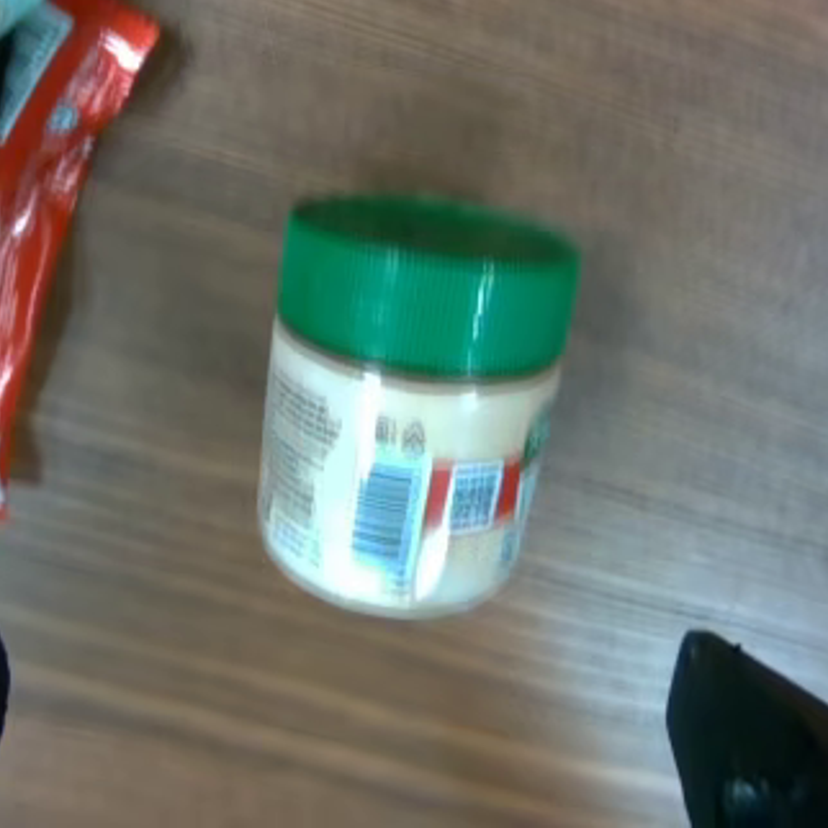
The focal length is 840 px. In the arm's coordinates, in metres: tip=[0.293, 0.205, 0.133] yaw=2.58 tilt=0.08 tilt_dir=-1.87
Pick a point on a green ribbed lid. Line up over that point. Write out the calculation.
Green ribbed lid: at (428, 284)
Going straight down, the gripper lands at: (345, 398)
Error right in the picture ≈ 0.015 m
Error up in the picture ≈ 0.025 m
Picture right, in the arm's axes = (cos(yaw), sin(yaw)) = (cos(2.58), sin(2.58)) = (-0.846, 0.533)
Picture up, in the arm's axes = (-sin(yaw), cos(yaw)) = (-0.533, -0.846)
Move = error right * picture right + error up * picture up = 0.015 * (-0.846, 0.533) + 0.025 * (-0.533, -0.846) = (-0.026, -0.013) m
New position = tip + move = (0.293, 0.205) + (-0.026, -0.013) = (0.267, 0.192) m
Length of the move = sqrt((-0.026)^2 + (-0.013)^2) = 0.029 m
Lined up before the move (within 0.02 m)? 0.029 >= 0.02, so no
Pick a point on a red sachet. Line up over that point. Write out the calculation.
Red sachet: at (83, 39)
Going straight down, the gripper lands at: (345, 398)
Error right in the picture ≈ -0.063 m
Error up in the picture ≈ 0.069 m
Picture right, in the arm's axes = (cos(yaw), sin(yaw)) = (cos(2.58), sin(2.58)) = (-0.846, 0.533)
Picture up, in the arm's axes = (-sin(yaw), cos(yaw)) = (-0.533, -0.846)
Move = error right * picture right + error up * picture up = -0.063 * (-0.846, 0.533) + 0.069 * (-0.533, -0.846) = (0.017, -0.092) m
New position = tip + move = (0.293, 0.205) + (0.017, -0.092) = (0.310, 0.113) m
Length of the move = sqrt(0.017^2 + (-0.092)^2) = 0.094 m
Lined up before the move (within 0.02 m)? 0.094 >= 0.02, so no
